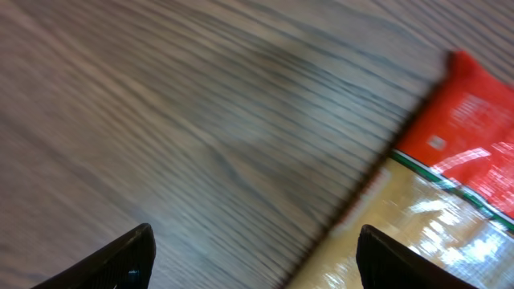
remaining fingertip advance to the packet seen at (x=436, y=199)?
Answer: Close to 6.0 centimetres.
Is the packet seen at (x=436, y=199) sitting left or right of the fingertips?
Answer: The answer is right.
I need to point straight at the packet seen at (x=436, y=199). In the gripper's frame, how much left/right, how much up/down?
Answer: Go 11.3 centimetres to the right and 2.7 centimetres down.
